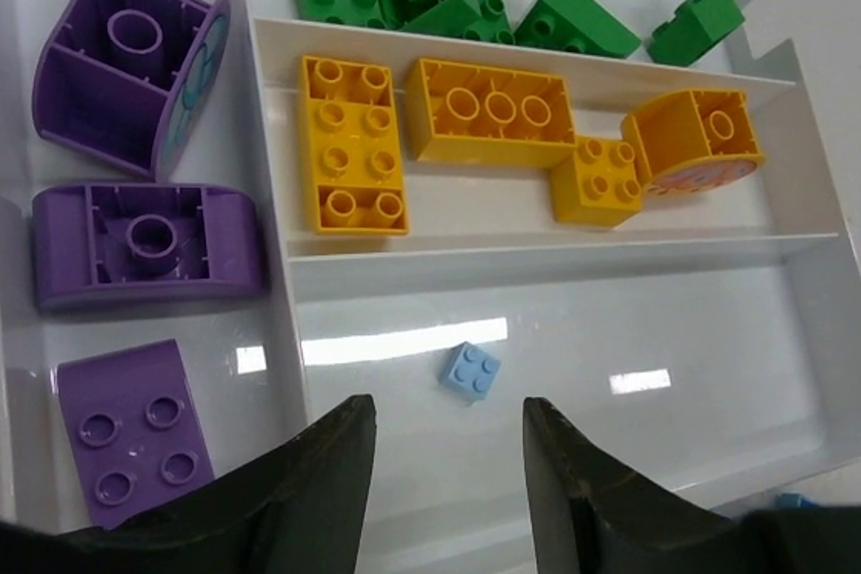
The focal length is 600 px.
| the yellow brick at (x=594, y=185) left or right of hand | right |
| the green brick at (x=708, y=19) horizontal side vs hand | right |
